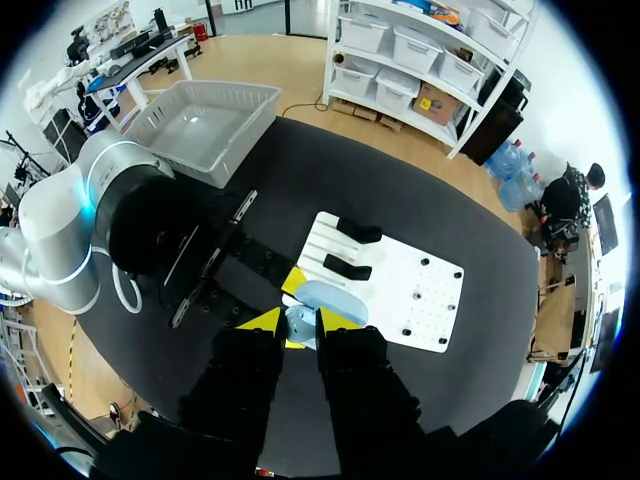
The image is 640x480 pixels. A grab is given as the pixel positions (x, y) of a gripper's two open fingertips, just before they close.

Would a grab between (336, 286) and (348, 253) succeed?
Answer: Yes

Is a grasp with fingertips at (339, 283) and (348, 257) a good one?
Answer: Yes

